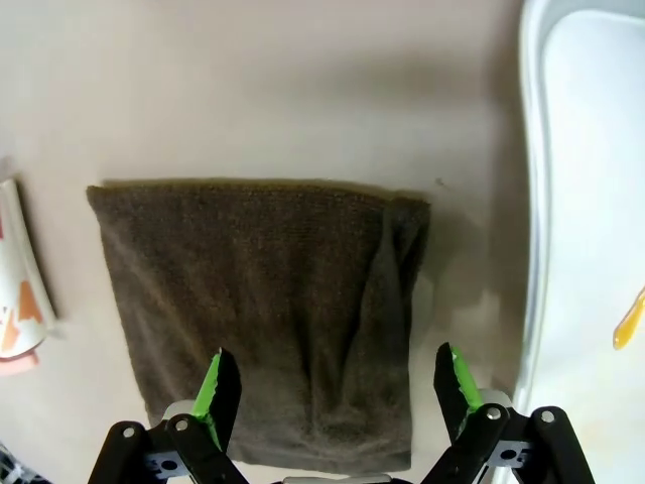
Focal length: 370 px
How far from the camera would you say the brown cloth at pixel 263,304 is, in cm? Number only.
15.4

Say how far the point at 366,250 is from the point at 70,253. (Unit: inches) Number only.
7.1

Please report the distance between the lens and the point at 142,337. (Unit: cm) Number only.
18.6

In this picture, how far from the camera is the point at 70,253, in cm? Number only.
19.0

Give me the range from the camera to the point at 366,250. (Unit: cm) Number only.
13.7

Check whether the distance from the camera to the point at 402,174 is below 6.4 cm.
No

